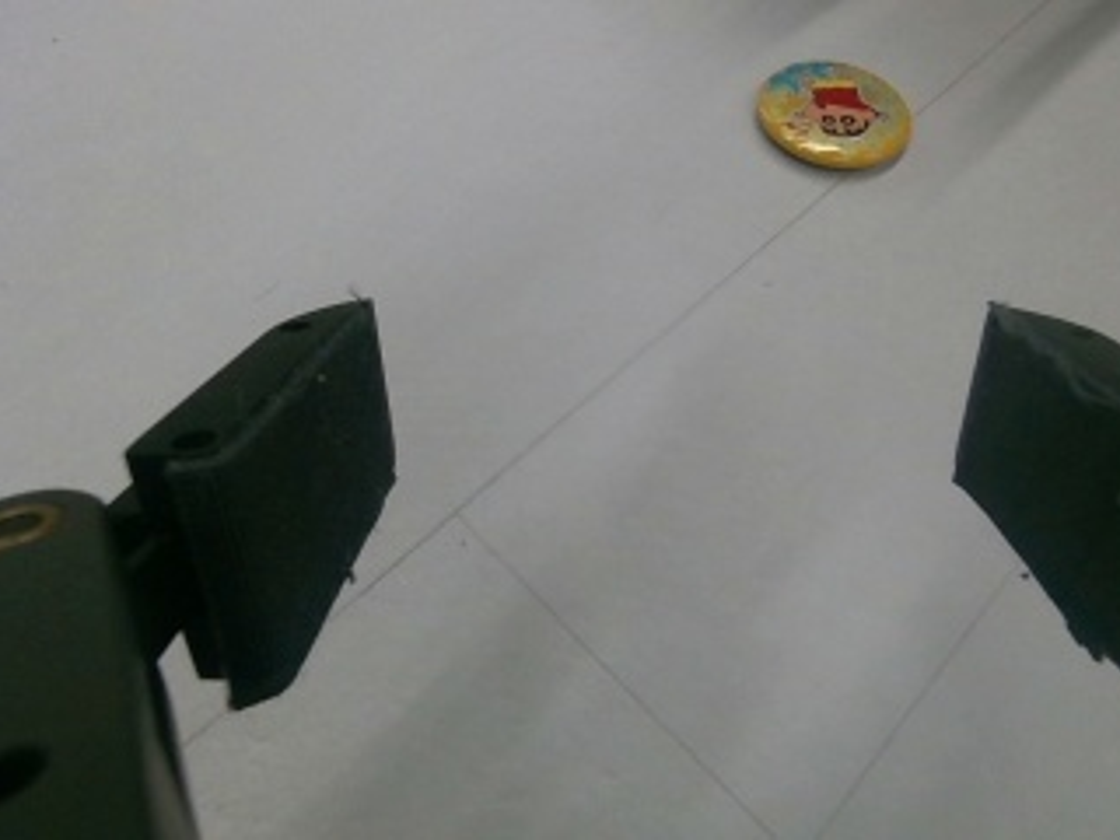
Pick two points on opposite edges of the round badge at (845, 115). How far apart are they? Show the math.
Physical span ~ 4.2 cm
Edges: (761, 115), (908, 115)
Span in the image = 908 - 761 = 147 px
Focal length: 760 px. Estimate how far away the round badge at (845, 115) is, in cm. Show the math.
Depth = focal length * physical span / span in the image = 760 * 4.2 / 147 = 21.7 cm
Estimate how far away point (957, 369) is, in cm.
18.2
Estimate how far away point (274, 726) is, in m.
0.140
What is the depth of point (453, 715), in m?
0.142
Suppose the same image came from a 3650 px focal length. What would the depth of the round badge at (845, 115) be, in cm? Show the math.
Depth = focal length * physical span / span in the image = 3650 * 4.2 / 147 = 104.3 cm
